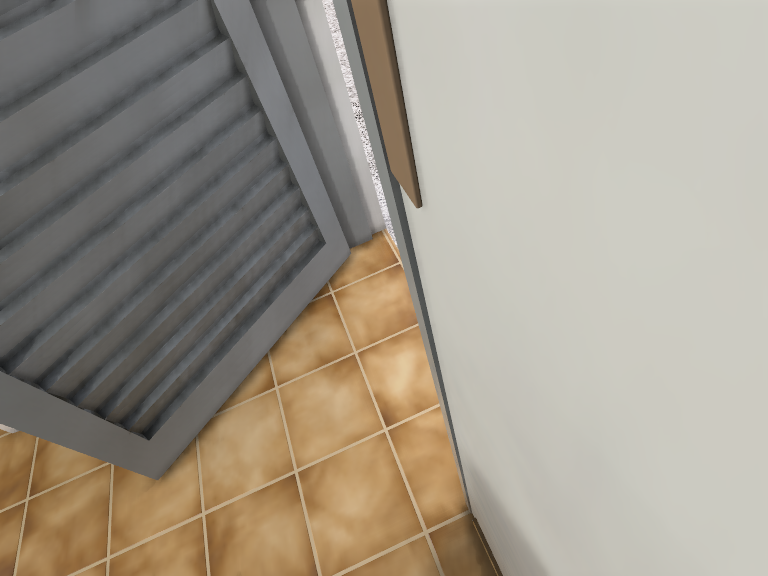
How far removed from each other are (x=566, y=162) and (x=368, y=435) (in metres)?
1.076

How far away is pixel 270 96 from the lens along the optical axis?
3.114ft

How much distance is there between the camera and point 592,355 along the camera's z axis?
3.34 inches

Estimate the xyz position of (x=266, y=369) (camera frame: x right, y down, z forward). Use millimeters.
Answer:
(-347, 241, 1243)

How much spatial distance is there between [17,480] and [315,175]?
3.960ft

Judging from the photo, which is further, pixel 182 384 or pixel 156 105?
pixel 182 384

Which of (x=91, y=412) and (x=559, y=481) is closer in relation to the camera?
(x=559, y=481)

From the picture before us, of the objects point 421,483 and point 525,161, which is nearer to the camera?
point 525,161

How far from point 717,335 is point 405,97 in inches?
4.27

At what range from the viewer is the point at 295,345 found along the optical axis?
127.2 centimetres

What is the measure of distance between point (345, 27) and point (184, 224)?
33.87 inches

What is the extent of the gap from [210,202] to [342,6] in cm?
88.2

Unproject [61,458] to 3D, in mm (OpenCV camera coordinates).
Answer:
(-925, 489, 1206)

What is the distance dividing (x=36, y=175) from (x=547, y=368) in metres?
0.832

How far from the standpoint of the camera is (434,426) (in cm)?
104.4

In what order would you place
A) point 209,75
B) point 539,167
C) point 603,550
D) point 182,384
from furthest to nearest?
point 182,384 > point 209,75 > point 603,550 > point 539,167

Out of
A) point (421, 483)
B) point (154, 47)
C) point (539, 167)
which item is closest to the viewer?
point (539, 167)

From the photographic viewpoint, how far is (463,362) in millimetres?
231

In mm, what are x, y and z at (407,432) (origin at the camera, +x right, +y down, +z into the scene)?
(59, 360, 1049)

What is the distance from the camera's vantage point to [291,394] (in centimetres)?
117.7

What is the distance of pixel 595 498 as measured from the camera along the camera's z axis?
119mm

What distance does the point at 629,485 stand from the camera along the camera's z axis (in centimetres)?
9.4

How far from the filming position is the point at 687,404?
63mm
